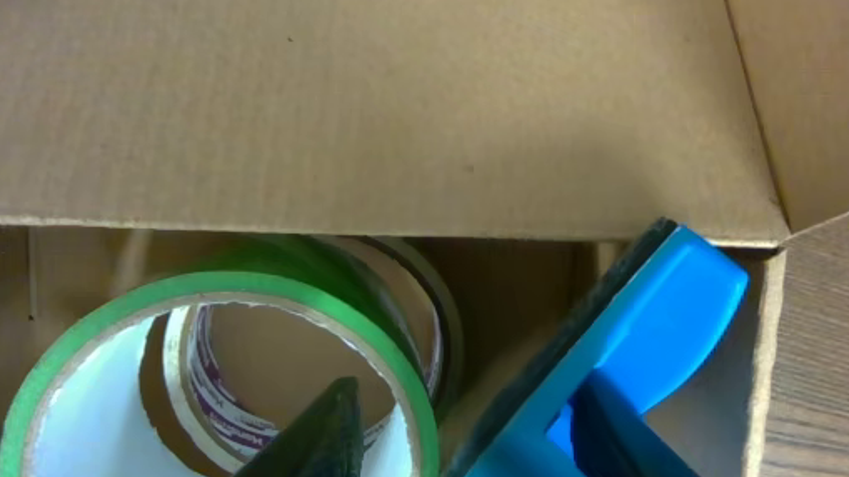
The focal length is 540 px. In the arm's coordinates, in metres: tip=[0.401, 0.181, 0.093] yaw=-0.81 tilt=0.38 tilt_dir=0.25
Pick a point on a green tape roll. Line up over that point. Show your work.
Green tape roll: at (70, 349)
Where the gripper would land: (417, 277)
Gap right in the image ≈ -0.076 m
Gap up in the image ≈ 0.005 m (measured in the arm's xy plane; from this camera angle, the point appears below the landing spot)
Image right, in the arm's axes = (cos(yaw), sin(yaw)) = (cos(-0.81), sin(-0.81)) = (0.689, -0.724)
Image up, in the arm's axes = (-sin(yaw), cos(yaw)) = (0.724, 0.689)
Move = gap right * image right + gap up * image up = -0.076 * (0.689, -0.724) + 0.005 * (0.724, 0.689) = (-0.049, 0.058) m
Goal = tip + move = (0.401, 0.181) + (-0.049, 0.058) = (0.352, 0.239) m
Length of the move = sqrt((-0.049)^2 + 0.058^2) = 0.076 m
Lined up to begin with (within 0.02 m)? 0.076 >= 0.02, so no
